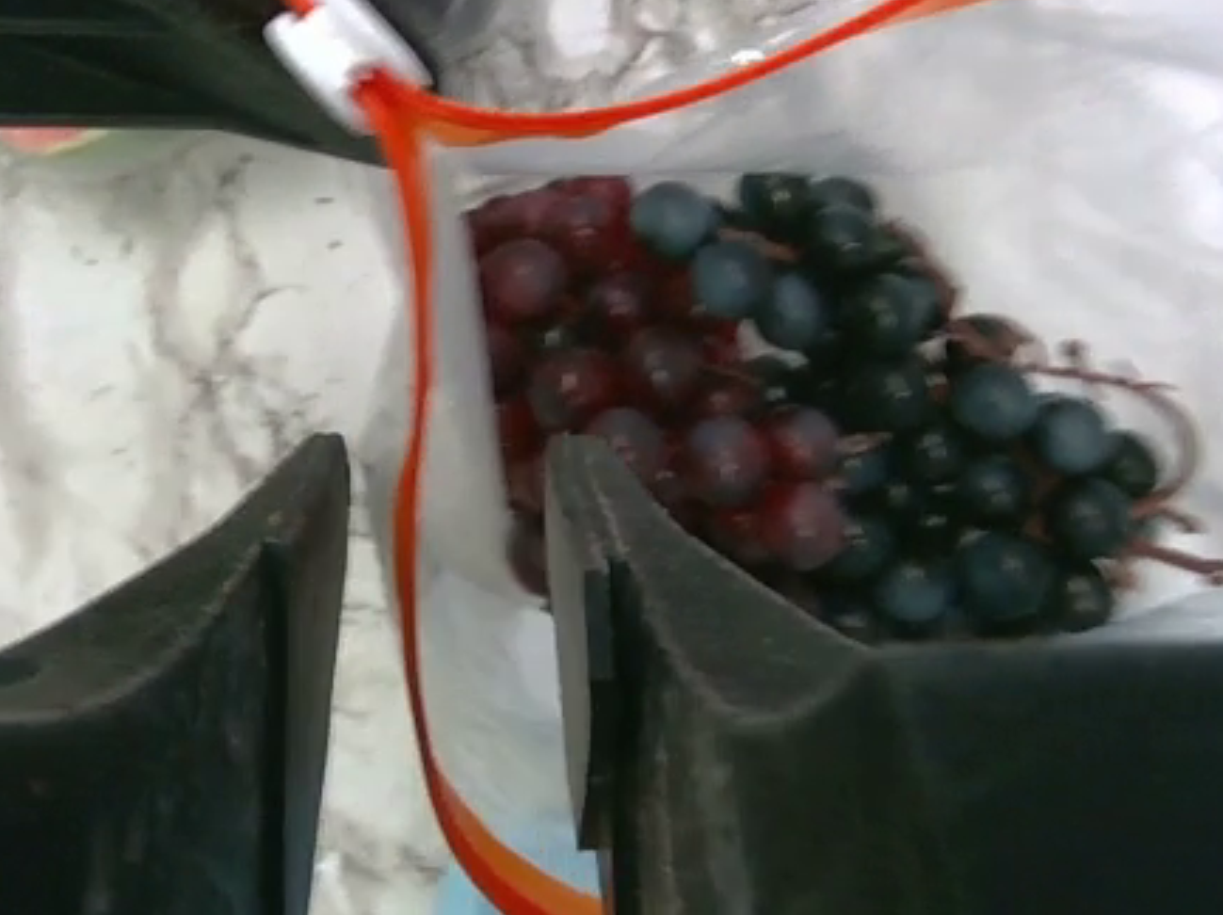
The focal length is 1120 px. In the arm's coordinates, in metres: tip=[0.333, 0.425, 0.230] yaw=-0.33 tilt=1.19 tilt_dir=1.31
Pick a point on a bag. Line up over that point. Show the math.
Bag: pixel (1125, 111)
Spot straight below the gripper: (576, 575)
Offset right in the picture ≈ 0.184 m
Offset up in the picture ≈ 0.142 m
Picture right, in the arm's axes = (cos(yaw), sin(yaw)) = (cos(-0.33), sin(-0.33)) = (0.946, -0.324)
Picture up, in the arm's axes = (-sin(yaw), cos(yaw)) = (0.324, 0.946)
Move = offset right * picture right + offset up * picture up = 0.184 * (0.946, -0.324) + 0.142 * (0.324, 0.946) = (0.220, 0.075) m
Goal = tip + move = (0.333, 0.425) + (0.220, 0.075) = (0.553, 0.500) m
Length of the move = sqrt(0.220^2 + 0.075^2) = 0.232 m
Lined up to begin with (within 0.02 m)? 0.232 >= 0.02, so no
